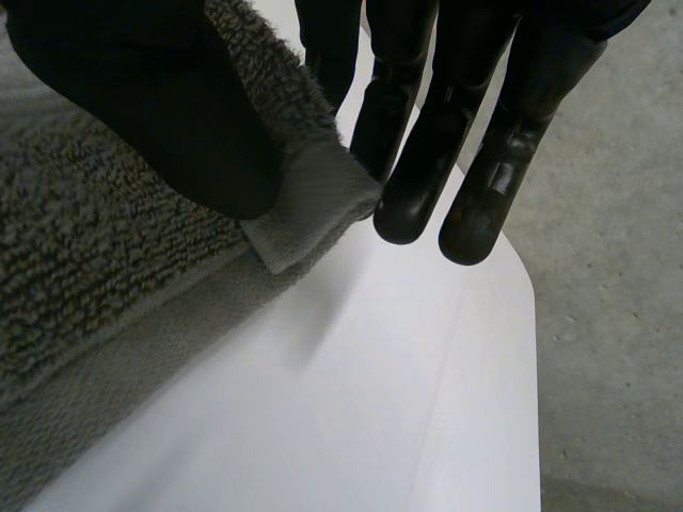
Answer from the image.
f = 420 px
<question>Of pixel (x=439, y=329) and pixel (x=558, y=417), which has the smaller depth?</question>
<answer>pixel (x=439, y=329)</answer>
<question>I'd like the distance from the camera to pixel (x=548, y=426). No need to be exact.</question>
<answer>666mm</answer>
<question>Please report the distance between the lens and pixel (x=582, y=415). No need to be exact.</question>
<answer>634mm</answer>
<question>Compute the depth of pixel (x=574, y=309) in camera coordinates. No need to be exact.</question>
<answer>565mm</answer>
